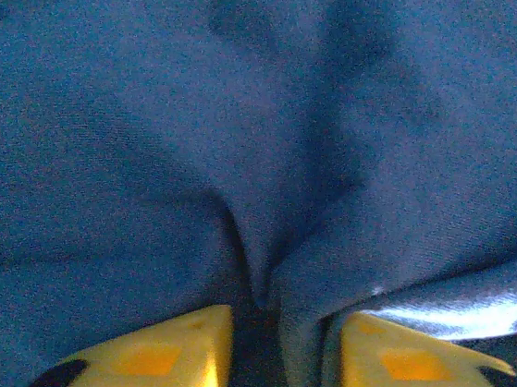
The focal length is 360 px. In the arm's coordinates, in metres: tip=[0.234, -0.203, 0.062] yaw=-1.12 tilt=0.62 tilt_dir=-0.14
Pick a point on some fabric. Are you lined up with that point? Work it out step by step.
Fabric: pixel (308, 150)
Going straight down, the gripper lands at: (281, 327)
Offset right in the image ≈ 0.007 m
Offset up in the image ≈ 0.047 m
Image right, in the arm's axes = (cos(yaw), sin(yaw)) = (cos(-1.12), sin(-1.12)) = (0.436, -0.900)
Image up, in the arm's axes = (-sin(yaw), cos(yaw)) = (0.900, 0.436)
Move = offset right × image right + offset up × image up = 0.007 × (0.436, -0.900) + 0.047 × (0.900, 0.436) = (0.045, 0.014) m
Goal = tip + move = (0.234, -0.203) + (0.045, 0.014) = (0.279, -0.189) m
Distance to move = √(0.045² + 0.014²) = 0.047 m
Lined up (within 0.02 m)? 0.047 ≥ 0.02, so no
